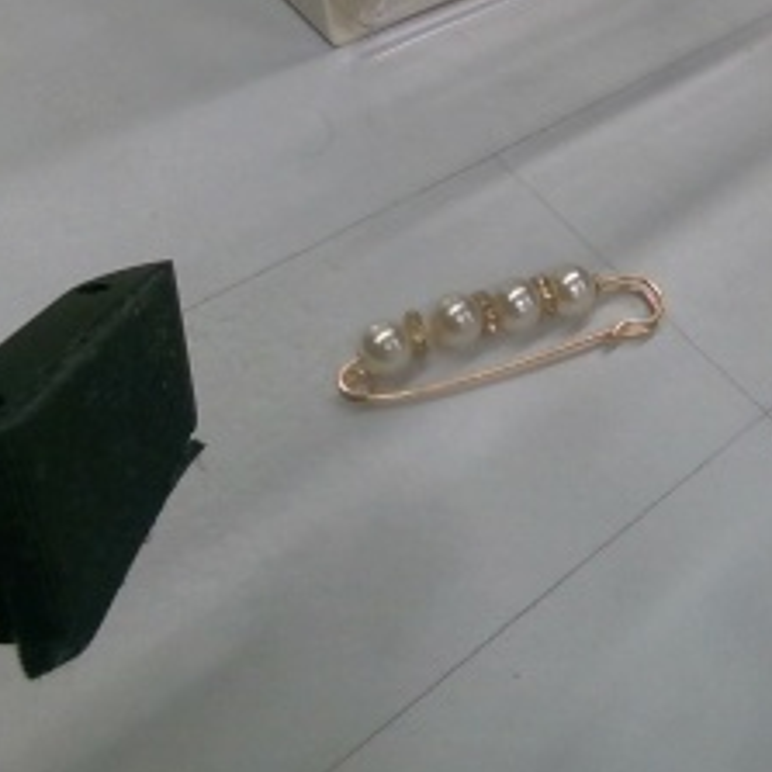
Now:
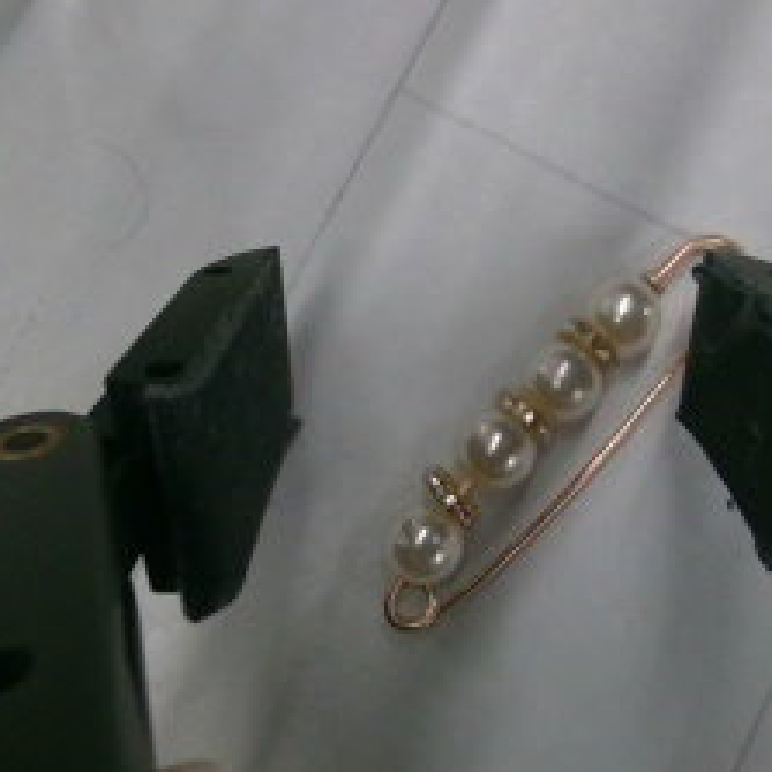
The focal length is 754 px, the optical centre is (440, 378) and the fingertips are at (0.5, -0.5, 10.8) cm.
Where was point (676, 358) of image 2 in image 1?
[604, 332]
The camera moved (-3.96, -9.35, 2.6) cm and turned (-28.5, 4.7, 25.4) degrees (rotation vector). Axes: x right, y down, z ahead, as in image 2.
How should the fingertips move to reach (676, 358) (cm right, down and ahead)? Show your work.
Match in image 1: (604, 332)
Lens distortion: small
Without the rotation = (604, 332) rotated by (28.5, -4.7, -25.4) degrees = (431, -146)
Disparity in y = -146 - 358 = -504 px
Pixels from centre = -146 - 378 = -524 px
Depth = (focal length × move down - pixels from centre × move ahead) / disparity = (754 × (-9.35) - (-524) × 2.6) / (-504) = (-7049.9 - (-1362.4)) / (-504) = -5687.5 / (-504) = 11.3 cm
Right of the camera = (x - centre x) × depth / focal length = (676 - 440) × 11.3 / 754 = 3.5 cm
Down from the camera = (y - centre y) × depth / focal length = (358 - 378) × 11.3 / 754 = -0.3 cm
From the fingertips = (right, down, depth) - fingertips = (3.5, -0.3, 11.3) - (0.5, -0.5, 10.8) = (3.0, 0.2, 0.5) cm
Would the fingertips close on that exact spot? maybe
